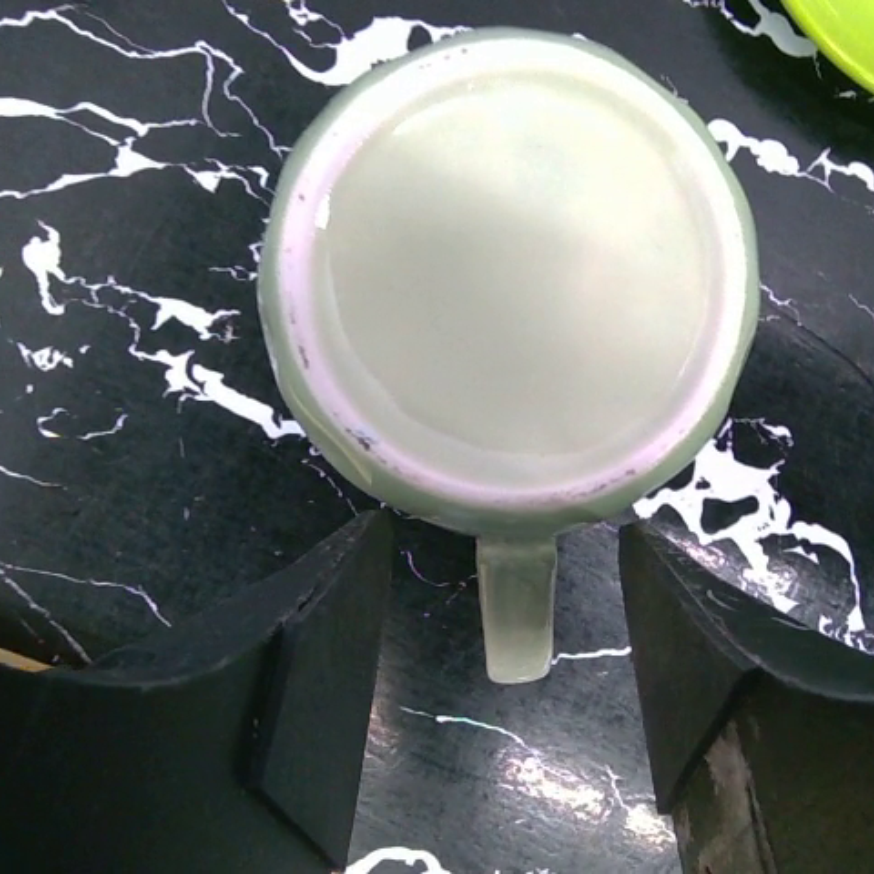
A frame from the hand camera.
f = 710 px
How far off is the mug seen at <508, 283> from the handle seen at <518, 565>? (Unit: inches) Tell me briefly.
The distance is about 2.0 inches.
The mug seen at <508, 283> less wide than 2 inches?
Nope.
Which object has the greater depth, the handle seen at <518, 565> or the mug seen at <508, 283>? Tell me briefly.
Looks like the handle.
